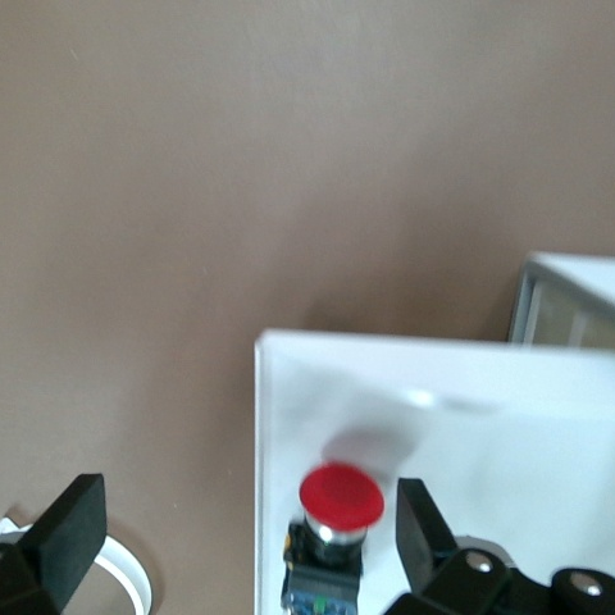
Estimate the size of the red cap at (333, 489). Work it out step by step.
True span ≈ 3.3 cm
Edge pixels: (314, 470), (368, 524)
Span in pixels = √((368 - 314)² + (524 - 470)²) = 76 px
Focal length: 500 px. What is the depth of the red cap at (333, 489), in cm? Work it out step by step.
Depth = focal length × true span / span in pixels = 500 × 3.3 / 76 = 21.7 cm
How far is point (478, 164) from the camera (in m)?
0.33
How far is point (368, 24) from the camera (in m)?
0.30
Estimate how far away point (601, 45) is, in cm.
29.7
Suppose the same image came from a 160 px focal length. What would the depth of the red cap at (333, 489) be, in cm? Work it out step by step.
Depth = focal length × true span / span in pixels = 160 × 3.3 / 76 = 6.9 cm
